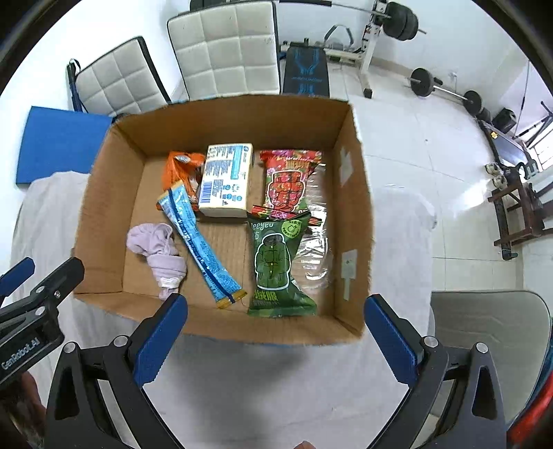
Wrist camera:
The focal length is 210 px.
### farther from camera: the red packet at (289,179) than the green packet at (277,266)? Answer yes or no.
Yes.

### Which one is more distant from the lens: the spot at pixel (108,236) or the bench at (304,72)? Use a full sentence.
Of the spot at pixel (108,236) and the bench at (304,72), the more distant from the viewpoint is the bench at (304,72).

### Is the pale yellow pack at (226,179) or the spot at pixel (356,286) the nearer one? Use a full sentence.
Between the spot at pixel (356,286) and the pale yellow pack at (226,179), the nearer to the camera turns out to be the spot at pixel (356,286).

